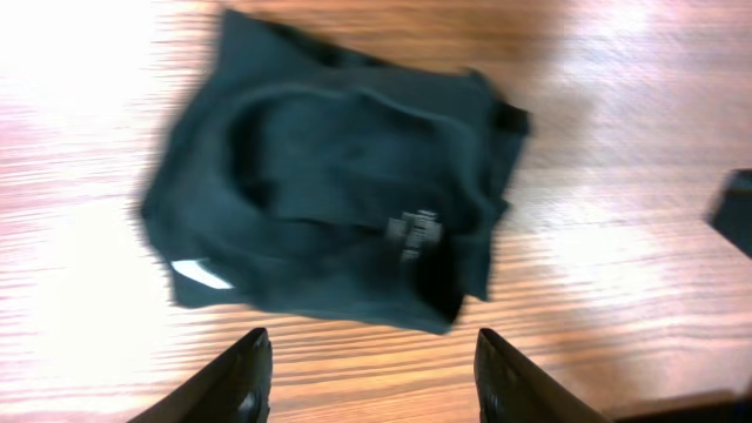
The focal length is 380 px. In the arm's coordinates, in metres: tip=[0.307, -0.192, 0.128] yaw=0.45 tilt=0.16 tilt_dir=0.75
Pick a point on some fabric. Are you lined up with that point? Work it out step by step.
Fabric: pixel (324, 206)
Spot straight below the gripper: (347, 216)
Gap right in the picture: about -0.009 m
Gap up in the picture: about 0.006 m
Picture right, in the arm's axes = (cos(yaw), sin(yaw)) = (cos(0.45), sin(0.45)) = (0.900, 0.435)
Picture up, in the arm's axes = (-sin(yaw), cos(yaw)) = (-0.435, 0.900)
Move = gap right * picture right + gap up * picture up = -0.009 * (0.900, 0.435) + 0.006 * (-0.435, 0.900) = (-0.011, 0.001) m
New position = tip + move = (0.307, -0.192) + (-0.011, 0.001) = (0.296, -0.191) m
Length of the move = sqrt((-0.011)^2 + 0.001^2) = 0.011 m
Lined up (within 0.02 m)? 0.011 < 0.02, so yes
